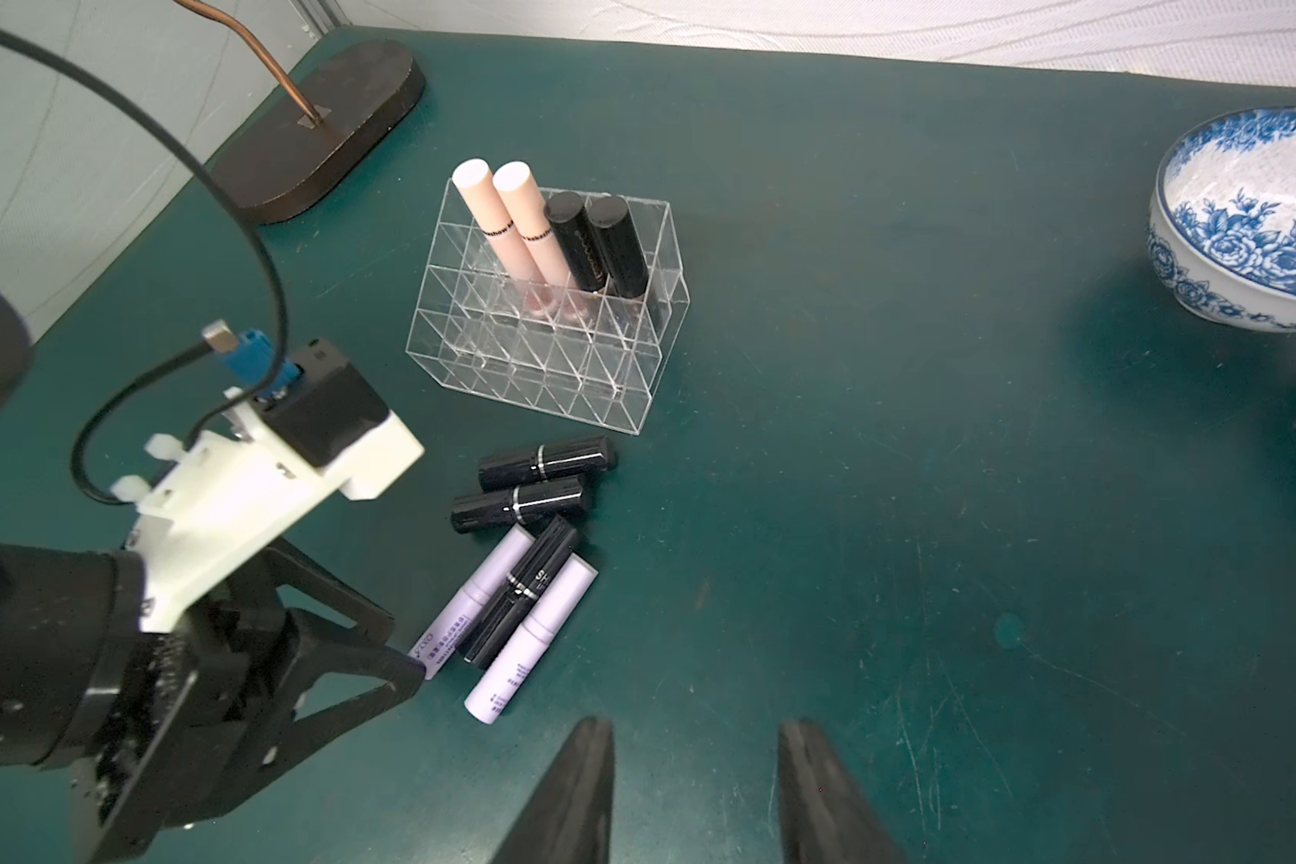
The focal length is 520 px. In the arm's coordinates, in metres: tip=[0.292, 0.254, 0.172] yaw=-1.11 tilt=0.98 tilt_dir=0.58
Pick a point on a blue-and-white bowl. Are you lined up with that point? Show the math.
Blue-and-white bowl: at (1279, 230)
Spot straight below the gripper: (742, 758)
Error right in the image ≈ 0.296 m
Error up in the image ≈ 0.233 m
Image right, in the arm's axes = (cos(yaw), sin(yaw)) = (cos(-1.11), sin(-1.11)) = (0.445, -0.896)
Image up, in the arm's axes = (-sin(yaw), cos(yaw)) = (0.896, 0.445)
Move = error right × image right + error up × image up = 0.296 × (0.445, -0.896) + 0.233 × (0.896, 0.445) = (0.340, -0.162) m
Goal = tip + move = (0.292, 0.254) + (0.340, -0.162) = (0.632, 0.092) m
Length of the move = √(0.340² + (-0.162)²) = 0.377 m
Lined up (within 0.02 m)? 0.377 ≥ 0.02, so no
